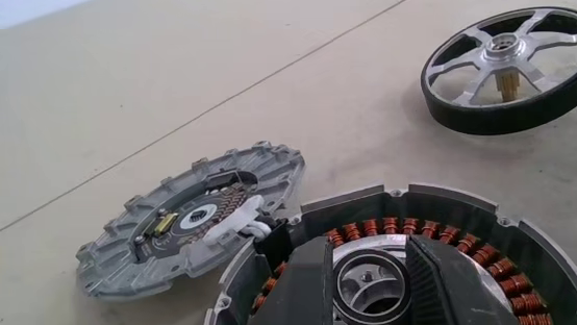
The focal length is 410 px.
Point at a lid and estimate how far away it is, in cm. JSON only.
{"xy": [165, 239], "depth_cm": 14.3}
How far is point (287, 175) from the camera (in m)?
0.139
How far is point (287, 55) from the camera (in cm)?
26.4
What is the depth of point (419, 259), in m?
0.093
